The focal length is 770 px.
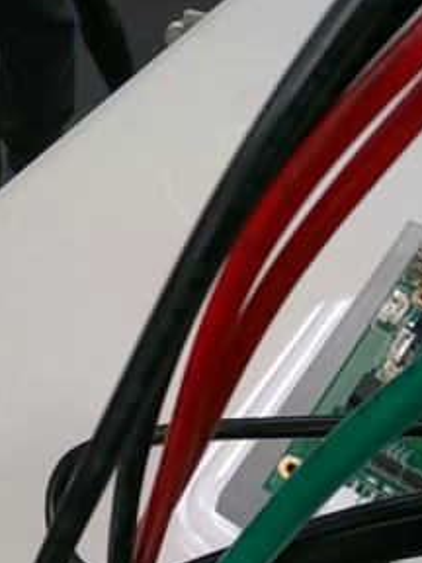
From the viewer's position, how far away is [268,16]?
73.6cm

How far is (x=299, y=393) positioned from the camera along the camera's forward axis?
0.942 ft

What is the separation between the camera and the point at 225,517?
0.884ft

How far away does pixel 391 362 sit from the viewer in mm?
295

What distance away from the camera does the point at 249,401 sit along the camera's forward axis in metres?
0.450

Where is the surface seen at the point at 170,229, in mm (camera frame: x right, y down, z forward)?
(-29, -35, 541)

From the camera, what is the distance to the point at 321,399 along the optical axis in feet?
0.943

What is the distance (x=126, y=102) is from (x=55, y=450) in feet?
1.058

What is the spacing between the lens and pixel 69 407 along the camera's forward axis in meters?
0.437

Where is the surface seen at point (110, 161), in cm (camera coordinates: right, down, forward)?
(-7.7, -9.0, 58.4)

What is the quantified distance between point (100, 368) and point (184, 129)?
9.27 inches

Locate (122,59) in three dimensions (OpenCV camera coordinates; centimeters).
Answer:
(-11.3, -27.6, 97.9)

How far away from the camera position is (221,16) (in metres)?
0.730

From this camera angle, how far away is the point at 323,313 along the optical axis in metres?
0.506
